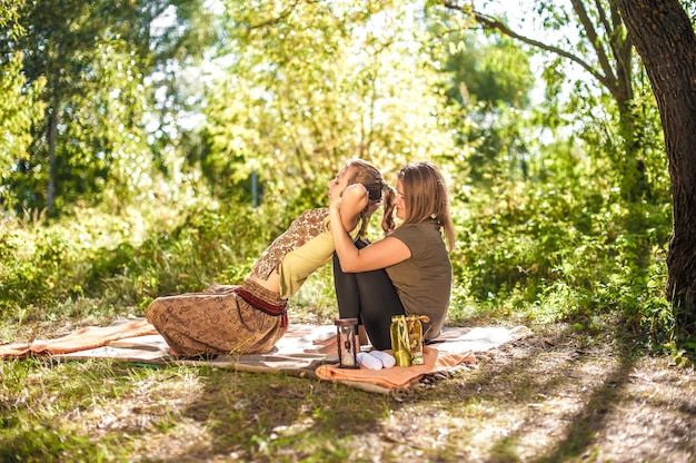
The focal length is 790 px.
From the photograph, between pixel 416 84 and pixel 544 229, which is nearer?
pixel 544 229

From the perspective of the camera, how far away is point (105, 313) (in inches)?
258

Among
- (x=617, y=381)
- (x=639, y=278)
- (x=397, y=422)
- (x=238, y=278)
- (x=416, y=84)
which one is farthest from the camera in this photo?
(x=416, y=84)

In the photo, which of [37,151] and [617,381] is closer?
[617,381]

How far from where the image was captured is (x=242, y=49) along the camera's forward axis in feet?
35.8

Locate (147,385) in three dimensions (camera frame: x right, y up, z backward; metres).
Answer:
(-0.97, -0.74, -3.81)

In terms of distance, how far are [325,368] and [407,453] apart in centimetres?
105

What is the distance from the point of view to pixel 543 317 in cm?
547

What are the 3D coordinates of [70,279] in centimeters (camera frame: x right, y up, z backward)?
(-262, -46, -748)

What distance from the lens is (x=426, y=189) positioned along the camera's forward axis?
4246 millimetres

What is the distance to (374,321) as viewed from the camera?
428 centimetres

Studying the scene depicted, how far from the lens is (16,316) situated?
21.1ft

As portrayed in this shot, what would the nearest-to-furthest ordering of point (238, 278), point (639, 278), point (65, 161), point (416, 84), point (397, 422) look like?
1. point (397, 422)
2. point (639, 278)
3. point (238, 278)
4. point (416, 84)
5. point (65, 161)

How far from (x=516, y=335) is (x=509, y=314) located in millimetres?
887

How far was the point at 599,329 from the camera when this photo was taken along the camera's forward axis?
493 cm

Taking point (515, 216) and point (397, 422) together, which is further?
point (515, 216)

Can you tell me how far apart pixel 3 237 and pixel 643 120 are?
6.14 meters

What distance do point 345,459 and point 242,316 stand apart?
5.74 ft

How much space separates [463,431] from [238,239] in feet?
16.6

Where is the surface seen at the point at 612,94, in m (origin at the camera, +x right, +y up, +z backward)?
(2.76, 1.43, -8.27)

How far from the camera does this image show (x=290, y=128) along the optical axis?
34.6ft

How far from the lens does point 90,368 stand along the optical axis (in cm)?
431

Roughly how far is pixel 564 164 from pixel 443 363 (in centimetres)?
523
